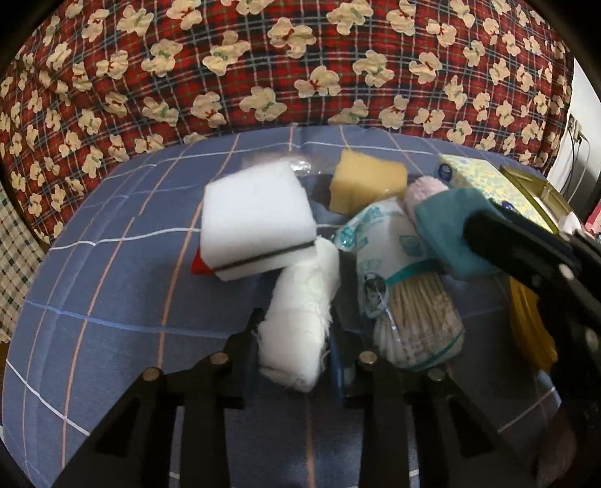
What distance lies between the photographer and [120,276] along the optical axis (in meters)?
0.156

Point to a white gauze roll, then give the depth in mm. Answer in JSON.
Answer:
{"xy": [300, 319], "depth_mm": 95}

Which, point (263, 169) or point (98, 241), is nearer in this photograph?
point (263, 169)

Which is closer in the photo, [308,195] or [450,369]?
[450,369]

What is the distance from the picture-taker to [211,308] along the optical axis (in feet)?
0.454

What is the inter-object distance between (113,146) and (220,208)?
0.474 meters

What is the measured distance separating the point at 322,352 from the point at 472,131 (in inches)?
22.92

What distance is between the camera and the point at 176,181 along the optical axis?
10.06 inches

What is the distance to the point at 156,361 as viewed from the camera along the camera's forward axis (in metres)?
0.113

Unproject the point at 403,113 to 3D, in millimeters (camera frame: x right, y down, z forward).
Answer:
(210, -276, 340)

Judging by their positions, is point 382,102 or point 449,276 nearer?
point 449,276

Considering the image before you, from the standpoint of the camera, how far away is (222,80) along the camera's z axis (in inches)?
10.74

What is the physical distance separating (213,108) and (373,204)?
0.342 meters

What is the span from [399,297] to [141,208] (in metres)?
0.270

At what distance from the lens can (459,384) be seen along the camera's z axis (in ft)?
0.314

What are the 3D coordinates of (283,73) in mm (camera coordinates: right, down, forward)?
(-16, -288, 274)

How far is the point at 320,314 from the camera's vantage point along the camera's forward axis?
0.099m

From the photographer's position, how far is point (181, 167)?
284mm
